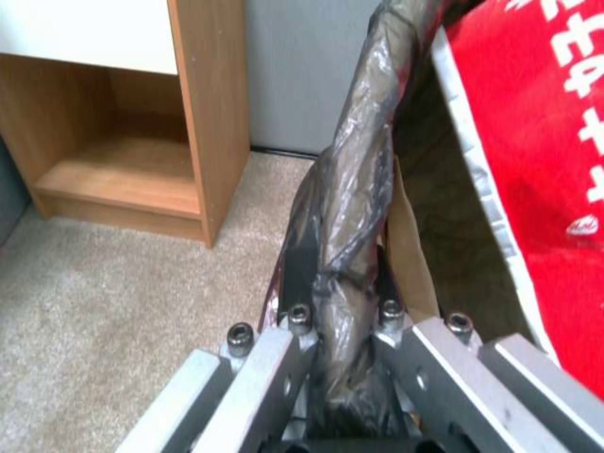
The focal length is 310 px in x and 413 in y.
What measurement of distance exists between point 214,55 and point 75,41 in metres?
0.206

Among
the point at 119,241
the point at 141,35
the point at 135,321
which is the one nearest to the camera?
the point at 141,35

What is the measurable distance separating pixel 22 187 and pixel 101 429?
0.458 metres

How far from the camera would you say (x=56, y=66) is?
0.658m

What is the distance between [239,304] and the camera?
0.576 m

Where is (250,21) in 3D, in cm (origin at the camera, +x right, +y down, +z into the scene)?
(-11.7, -35.3, 69.9)

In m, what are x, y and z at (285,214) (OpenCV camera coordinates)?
(-0.037, -0.028, 0.733)

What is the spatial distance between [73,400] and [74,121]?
498 millimetres

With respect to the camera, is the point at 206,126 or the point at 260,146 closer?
the point at 206,126

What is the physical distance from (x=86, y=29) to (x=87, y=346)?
361 mm

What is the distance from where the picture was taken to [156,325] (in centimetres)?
53.6

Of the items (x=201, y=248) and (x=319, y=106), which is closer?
(x=201, y=248)

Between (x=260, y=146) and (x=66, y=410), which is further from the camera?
(x=260, y=146)

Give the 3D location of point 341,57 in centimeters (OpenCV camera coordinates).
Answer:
(9.2, -29.7, 71.1)

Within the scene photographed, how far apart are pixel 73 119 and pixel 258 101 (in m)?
0.430

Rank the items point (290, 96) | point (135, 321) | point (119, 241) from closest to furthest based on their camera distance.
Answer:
point (135, 321)
point (119, 241)
point (290, 96)

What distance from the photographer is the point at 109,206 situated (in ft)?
2.141

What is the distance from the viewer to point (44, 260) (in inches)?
23.35

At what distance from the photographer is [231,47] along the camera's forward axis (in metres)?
0.634

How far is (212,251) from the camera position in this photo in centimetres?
64.8

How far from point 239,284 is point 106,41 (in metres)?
0.358

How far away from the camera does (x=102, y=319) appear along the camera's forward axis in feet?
1.750

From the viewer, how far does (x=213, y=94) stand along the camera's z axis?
575mm
